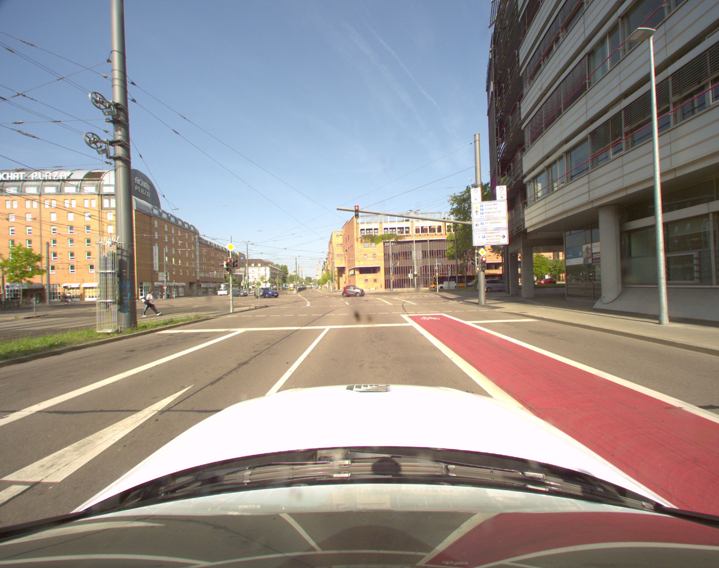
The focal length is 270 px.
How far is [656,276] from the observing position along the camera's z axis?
31.3 ft

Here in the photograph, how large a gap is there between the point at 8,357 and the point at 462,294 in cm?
3251

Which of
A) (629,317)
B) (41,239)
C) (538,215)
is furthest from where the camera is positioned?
(41,239)

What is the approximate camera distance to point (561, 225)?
14.5 m

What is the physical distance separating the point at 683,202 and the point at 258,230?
22.9 meters

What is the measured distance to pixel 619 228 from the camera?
35.1 feet

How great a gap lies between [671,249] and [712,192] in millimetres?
3995

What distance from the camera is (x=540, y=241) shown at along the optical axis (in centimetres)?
2011

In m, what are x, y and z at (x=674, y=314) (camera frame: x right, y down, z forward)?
(9.58, 0.98, 8.33)

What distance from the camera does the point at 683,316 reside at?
319 inches

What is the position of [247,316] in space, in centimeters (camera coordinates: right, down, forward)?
(-570, 166, 1314)

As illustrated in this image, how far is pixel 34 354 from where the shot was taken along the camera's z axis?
5.76m

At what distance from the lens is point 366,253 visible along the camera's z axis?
72.5 meters

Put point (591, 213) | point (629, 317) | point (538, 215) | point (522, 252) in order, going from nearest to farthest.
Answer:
1. point (629, 317)
2. point (591, 213)
3. point (538, 215)
4. point (522, 252)

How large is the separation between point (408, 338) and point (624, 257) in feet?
34.1

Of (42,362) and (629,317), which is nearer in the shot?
(42,362)

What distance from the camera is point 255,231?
21362mm

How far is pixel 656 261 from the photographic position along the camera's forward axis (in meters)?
9.62

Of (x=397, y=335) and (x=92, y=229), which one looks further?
(x=92, y=229)

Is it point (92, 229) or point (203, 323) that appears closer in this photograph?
point (203, 323)

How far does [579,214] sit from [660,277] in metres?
4.06

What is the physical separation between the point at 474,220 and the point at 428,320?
33.8 ft

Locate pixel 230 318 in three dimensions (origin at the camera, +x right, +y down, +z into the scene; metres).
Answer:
(-6.28, 1.68, 12.57)
